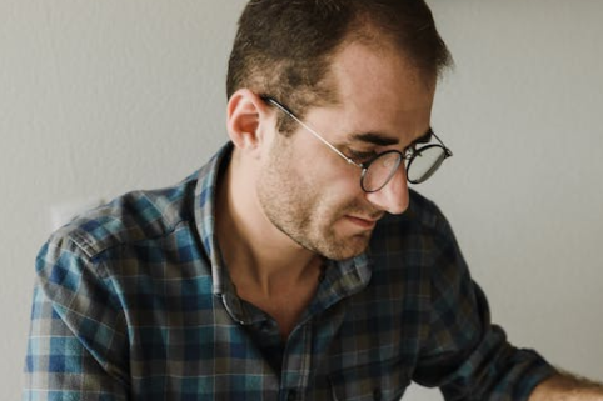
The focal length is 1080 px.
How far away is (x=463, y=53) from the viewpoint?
2.16m

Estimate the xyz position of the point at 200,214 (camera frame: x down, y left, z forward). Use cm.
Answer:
(2, 12, 137)

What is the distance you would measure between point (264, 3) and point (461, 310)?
544 mm

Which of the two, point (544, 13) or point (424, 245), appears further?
point (544, 13)

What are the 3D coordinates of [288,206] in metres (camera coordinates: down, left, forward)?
(0.01, 0.02, 1.34)

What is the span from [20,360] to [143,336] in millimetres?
637

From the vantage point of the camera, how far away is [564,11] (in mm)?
2239

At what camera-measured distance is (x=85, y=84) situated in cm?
185

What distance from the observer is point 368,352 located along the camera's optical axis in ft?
4.85

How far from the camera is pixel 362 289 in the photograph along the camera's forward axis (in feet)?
4.75

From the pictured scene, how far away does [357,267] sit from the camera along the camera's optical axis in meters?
1.45

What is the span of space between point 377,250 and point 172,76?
579mm

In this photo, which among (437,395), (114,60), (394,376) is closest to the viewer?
(394,376)

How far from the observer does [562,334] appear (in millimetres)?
2359

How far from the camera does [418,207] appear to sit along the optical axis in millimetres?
1586

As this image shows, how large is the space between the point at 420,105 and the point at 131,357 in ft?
1.49

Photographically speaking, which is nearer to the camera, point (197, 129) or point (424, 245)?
point (424, 245)

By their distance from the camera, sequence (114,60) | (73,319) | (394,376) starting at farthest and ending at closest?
1. (114,60)
2. (394,376)
3. (73,319)

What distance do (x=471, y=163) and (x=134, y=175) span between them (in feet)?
2.26

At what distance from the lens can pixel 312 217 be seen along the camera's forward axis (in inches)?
52.3

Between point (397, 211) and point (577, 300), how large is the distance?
119 cm

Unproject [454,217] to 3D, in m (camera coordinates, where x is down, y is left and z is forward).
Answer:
(0.04, -0.31, 2.19)

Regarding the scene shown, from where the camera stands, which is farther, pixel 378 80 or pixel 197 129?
pixel 197 129
